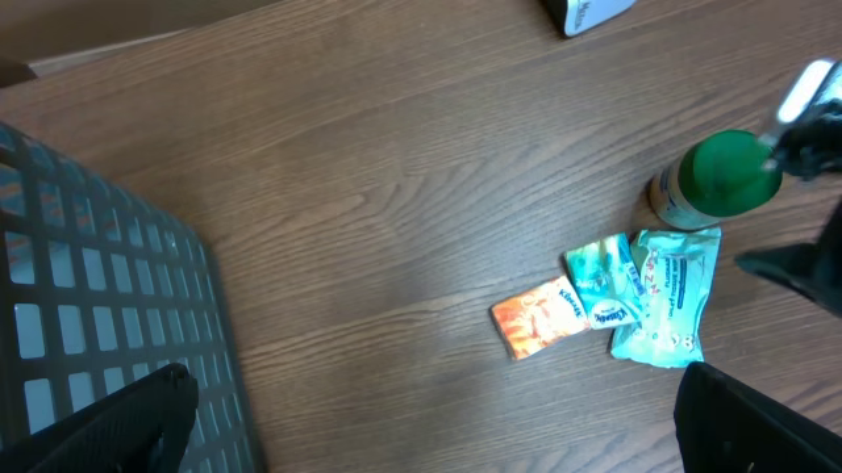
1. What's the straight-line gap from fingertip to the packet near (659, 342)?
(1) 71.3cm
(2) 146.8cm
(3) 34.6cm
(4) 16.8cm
(3)
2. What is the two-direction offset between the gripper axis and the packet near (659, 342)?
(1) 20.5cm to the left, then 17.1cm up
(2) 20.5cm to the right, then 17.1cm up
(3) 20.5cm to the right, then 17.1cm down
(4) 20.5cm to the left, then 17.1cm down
(3)
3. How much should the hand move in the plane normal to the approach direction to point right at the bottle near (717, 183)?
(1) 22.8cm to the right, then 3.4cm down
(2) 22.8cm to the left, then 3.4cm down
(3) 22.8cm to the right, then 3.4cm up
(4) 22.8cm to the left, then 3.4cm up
(1)
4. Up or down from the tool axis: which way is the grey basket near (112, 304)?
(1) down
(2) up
(1)
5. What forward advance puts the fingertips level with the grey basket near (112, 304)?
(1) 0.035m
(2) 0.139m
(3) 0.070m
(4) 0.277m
(2)
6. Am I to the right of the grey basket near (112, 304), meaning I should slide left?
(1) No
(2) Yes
(2)
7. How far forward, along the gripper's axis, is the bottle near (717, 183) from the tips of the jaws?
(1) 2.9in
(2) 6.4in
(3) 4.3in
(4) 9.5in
(4)
